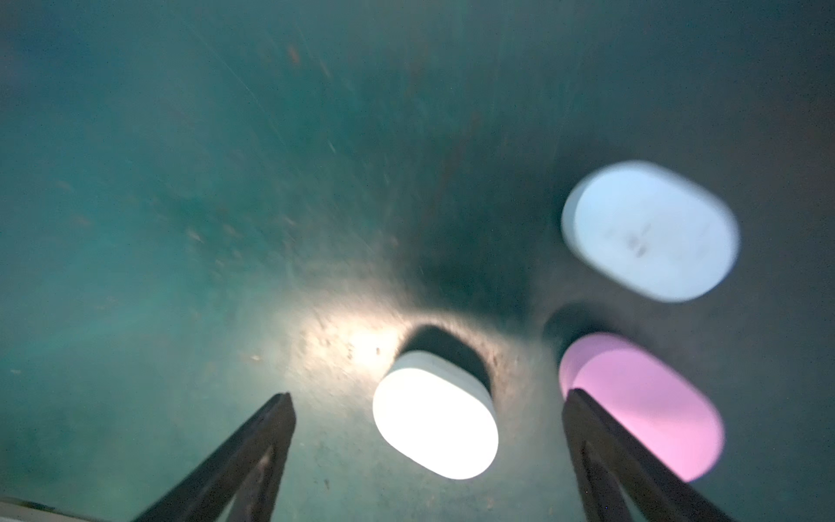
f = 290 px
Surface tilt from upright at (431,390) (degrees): 83°
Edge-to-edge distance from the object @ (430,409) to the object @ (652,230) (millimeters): 70 mm
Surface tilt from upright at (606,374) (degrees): 85°
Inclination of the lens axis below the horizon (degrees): 78°
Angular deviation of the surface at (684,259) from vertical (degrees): 87°
